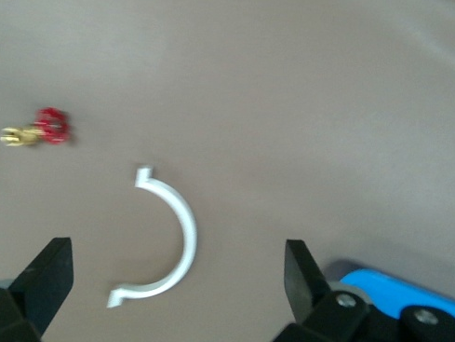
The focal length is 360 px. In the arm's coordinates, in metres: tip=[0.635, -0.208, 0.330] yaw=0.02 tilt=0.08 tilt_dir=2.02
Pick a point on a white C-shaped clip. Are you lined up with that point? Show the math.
White C-shaped clip: at (190, 239)
Spot straight below the gripper: (203, 164)
Gap right in the picture ≈ -0.019 m
Gap up in the picture ≈ -0.098 m
Picture right, in the arm's axes = (cos(yaw), sin(yaw)) = (cos(0.02), sin(0.02)) = (1.000, 0.020)
Picture up, in the arm's axes = (-sin(yaw), cos(yaw)) = (-0.020, 1.000)
Move = gap right × picture right + gap up × picture up = -0.019 × (1.000, 0.020) + (-0.098) × (-0.020, 1.000) = (-0.017, -0.098) m
New position = tip + move = (0.635, -0.208) + (-0.017, -0.098) = (0.618, -0.306) m
Distance to move = √((-0.017)² + (-0.098)²) = 0.099 m
Lined up (within 0.02 m)? 0.099 ≥ 0.02, so no
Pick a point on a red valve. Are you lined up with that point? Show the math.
Red valve: at (41, 128)
Spot straight below the gripper: (203, 164)
Gap right in the picture ≈ -0.207 m
Gap up in the picture ≈ 0.056 m
Picture right, in the arm's axes = (cos(yaw), sin(yaw)) = (cos(0.02), sin(0.02)) = (1.000, 0.020)
Picture up, in the arm's axes = (-sin(yaw), cos(yaw)) = (-0.020, 1.000)
Move = gap right × picture right + gap up × picture up = -0.207 × (1.000, 0.020) + 0.056 × (-0.020, 1.000) = (-0.208, 0.052) m
New position = tip + move = (0.635, -0.208) + (-0.208, 0.052) = (0.427, -0.156) m
Distance to move = √((-0.208)² + 0.052²) = 0.214 m
Lined up (within 0.02 m)? 0.214 ≥ 0.02, so no
